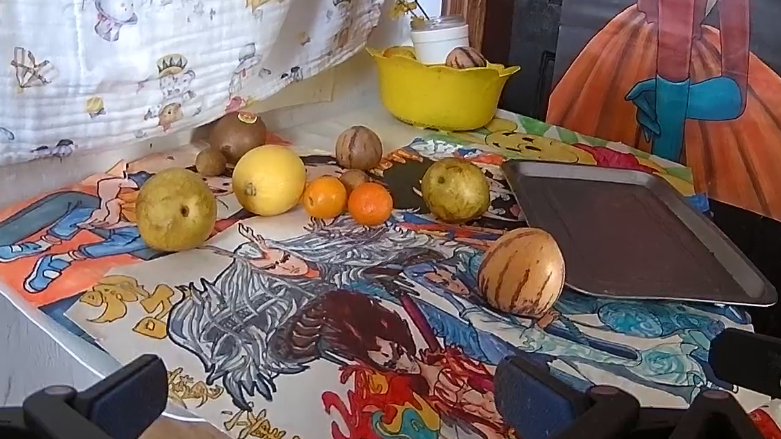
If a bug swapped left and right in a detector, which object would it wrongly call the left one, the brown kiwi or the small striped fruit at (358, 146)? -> The small striped fruit.
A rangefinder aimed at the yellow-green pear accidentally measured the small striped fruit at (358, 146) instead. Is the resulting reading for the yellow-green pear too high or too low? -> Too high.
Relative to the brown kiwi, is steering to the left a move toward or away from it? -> Toward.
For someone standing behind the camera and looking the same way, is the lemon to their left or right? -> Left.
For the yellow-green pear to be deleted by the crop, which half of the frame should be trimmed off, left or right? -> Left.
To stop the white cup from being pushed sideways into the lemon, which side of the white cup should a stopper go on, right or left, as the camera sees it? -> Left.
